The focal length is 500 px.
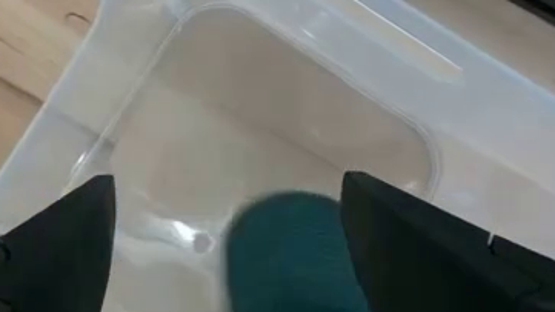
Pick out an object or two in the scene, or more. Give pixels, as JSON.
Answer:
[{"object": "small clear tub", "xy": [349, 45]}]

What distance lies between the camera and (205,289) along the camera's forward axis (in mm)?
210

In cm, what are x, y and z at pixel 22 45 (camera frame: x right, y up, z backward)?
(-11.0, 4.7, -19.8)

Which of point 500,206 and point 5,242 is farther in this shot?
point 500,206

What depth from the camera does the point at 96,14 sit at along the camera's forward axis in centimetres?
19.9

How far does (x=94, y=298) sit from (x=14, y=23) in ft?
0.524

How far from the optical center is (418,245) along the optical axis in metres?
0.083

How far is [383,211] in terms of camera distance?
0.093 metres

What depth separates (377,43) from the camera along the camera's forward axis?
202 mm

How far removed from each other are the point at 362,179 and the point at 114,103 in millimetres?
130

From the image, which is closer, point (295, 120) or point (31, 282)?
point (31, 282)

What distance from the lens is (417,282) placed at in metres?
0.084

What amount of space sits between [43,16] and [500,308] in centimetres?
19.7

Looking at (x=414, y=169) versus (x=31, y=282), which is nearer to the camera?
(x=31, y=282)

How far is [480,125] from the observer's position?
8.14 inches

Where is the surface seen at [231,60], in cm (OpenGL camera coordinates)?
(-1.9, 3.9, -20.2)

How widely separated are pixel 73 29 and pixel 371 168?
0.445 ft

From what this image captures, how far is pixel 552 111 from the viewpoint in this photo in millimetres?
205
